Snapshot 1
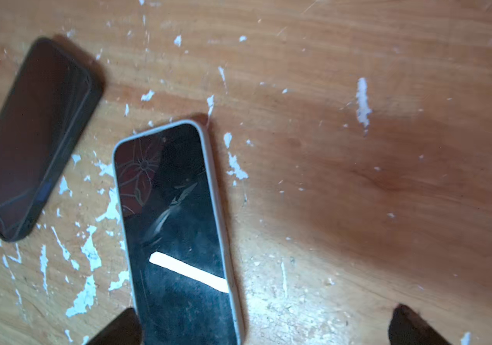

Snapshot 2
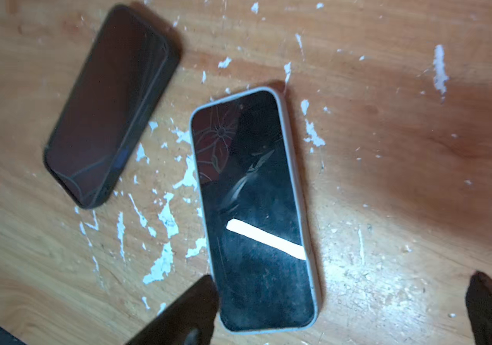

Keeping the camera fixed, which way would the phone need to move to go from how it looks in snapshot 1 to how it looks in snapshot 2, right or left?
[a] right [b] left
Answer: a
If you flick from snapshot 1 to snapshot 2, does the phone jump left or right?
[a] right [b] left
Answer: a
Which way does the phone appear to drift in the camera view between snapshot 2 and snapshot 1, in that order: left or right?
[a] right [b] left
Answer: b
